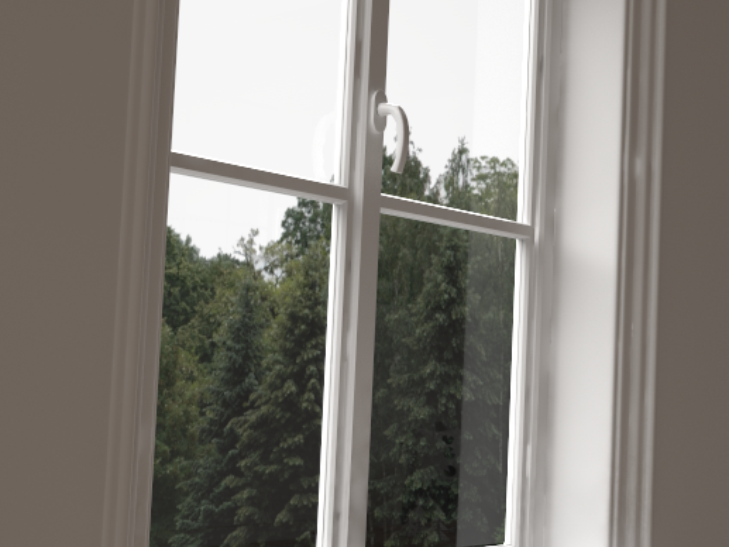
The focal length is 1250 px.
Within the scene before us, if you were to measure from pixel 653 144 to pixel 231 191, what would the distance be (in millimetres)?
909

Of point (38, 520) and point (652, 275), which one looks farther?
point (652, 275)

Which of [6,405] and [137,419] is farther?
[137,419]

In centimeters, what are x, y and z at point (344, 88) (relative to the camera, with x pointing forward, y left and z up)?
(203, 3, 30)

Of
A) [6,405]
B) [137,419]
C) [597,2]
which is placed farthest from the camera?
[597,2]

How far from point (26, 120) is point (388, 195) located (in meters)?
0.84

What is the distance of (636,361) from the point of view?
2.32 metres

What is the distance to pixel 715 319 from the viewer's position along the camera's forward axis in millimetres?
2530

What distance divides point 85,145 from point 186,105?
0.40m

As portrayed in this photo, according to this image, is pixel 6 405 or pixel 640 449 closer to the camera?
pixel 6 405

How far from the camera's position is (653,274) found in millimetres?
2337

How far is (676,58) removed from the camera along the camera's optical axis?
243 cm

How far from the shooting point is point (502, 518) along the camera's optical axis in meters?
2.33

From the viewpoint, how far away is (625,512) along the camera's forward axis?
2.30 meters

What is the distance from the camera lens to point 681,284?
2.43 m

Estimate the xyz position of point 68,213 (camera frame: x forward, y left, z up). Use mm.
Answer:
(1389, 330, 67)

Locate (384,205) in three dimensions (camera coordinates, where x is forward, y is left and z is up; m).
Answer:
(2.07, -0.03, 0.11)

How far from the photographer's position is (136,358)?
1.44 metres

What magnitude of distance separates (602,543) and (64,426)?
4.03 feet

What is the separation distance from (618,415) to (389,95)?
0.73m

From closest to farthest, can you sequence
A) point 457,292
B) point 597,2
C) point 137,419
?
point 137,419 → point 457,292 → point 597,2

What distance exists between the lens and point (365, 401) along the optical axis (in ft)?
6.58

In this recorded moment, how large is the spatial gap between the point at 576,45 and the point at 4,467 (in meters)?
1.50
